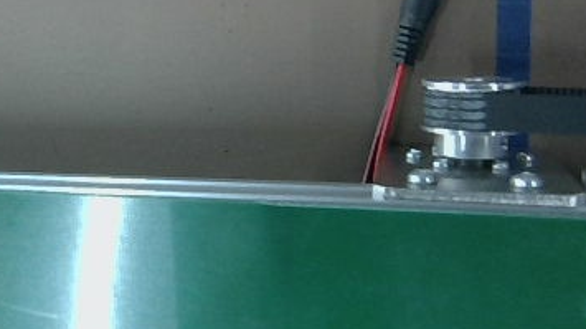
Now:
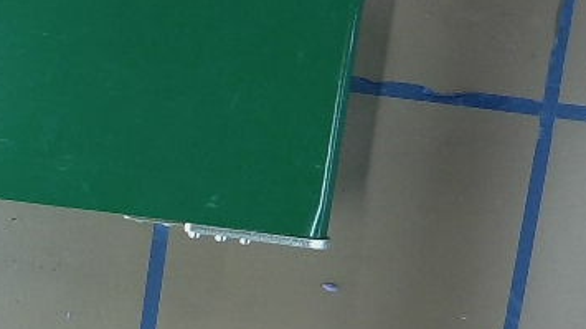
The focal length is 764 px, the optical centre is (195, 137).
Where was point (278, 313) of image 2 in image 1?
out of view
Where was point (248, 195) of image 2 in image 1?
out of view
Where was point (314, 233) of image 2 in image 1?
out of view
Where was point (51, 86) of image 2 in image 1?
out of view
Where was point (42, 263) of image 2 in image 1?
out of view
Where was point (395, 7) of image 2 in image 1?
out of view
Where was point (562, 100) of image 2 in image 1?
out of view
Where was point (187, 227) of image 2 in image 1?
out of view
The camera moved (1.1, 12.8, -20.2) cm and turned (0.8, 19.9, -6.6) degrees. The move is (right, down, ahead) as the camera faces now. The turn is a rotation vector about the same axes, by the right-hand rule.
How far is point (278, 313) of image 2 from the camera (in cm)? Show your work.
Same point in image 1: out of view, so can't triangulate
Estimated depth ≈ 49.6 cm
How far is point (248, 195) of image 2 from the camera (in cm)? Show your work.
Same point in image 1: out of view, so can't triangulate
Estimated depth ≈ 41.1 cm
